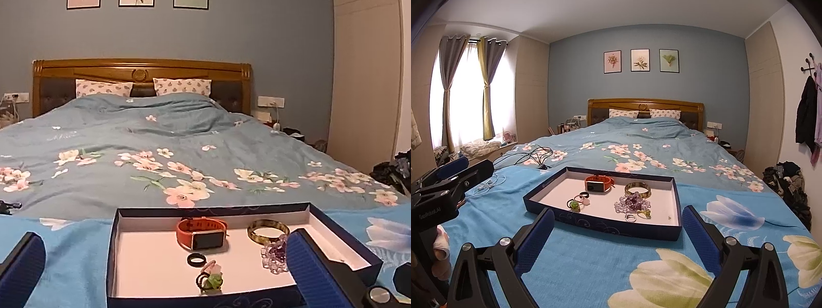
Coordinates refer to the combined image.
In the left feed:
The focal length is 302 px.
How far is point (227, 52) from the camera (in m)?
2.38
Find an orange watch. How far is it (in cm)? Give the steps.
Position in the image: (202, 233)
Edge pixels: (176, 235), (227, 232)
Apparent size = sqrt((227 - 176)^2 + (235 - 232)^2) = 51 px
Physical size: about 6.4 cm
Distance = focal length * physical size / apparent size = 302 * 6.4 / 51 = 37.9 cm
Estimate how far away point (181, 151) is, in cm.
112.6
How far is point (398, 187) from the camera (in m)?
1.33
